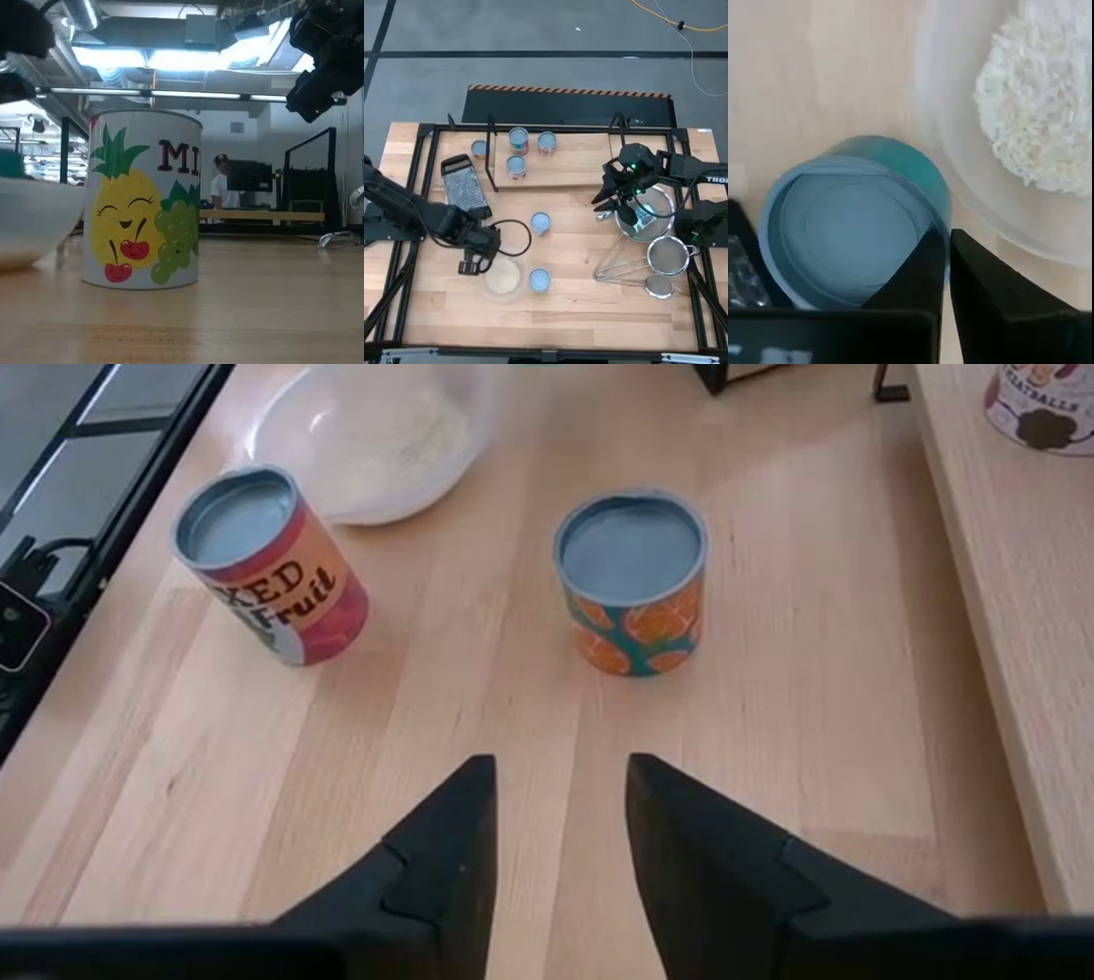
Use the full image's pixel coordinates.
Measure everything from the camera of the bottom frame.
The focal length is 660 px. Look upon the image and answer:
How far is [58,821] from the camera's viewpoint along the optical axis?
0.327 meters

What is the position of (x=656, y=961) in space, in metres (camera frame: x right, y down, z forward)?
(0.041, 0.108, 0.246)

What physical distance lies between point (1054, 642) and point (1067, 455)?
9.1 cm

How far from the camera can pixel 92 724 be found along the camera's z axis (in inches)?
14.04

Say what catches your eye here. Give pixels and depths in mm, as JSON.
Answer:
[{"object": "red-label can", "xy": [273, 566], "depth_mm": 290}, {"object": "orange-patterned can", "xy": [630, 582], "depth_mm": 273}]

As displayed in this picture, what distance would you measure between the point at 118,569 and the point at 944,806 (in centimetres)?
49.7

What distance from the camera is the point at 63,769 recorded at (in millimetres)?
344

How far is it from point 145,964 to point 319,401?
1.427ft

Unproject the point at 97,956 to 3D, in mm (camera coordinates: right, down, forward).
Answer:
(-23, 14, 31)

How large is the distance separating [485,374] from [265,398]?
0.680 feet

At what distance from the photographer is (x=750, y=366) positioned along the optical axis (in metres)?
0.385

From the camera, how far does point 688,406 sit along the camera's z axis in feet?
1.301

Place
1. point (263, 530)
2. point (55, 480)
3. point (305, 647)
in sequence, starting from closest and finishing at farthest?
point (263, 530) → point (305, 647) → point (55, 480)

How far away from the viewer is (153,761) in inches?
13.23

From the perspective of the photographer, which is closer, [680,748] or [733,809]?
[733,809]

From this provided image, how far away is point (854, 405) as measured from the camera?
0.372 metres

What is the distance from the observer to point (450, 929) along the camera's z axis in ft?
0.191

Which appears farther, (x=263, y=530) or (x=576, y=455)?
(x=576, y=455)
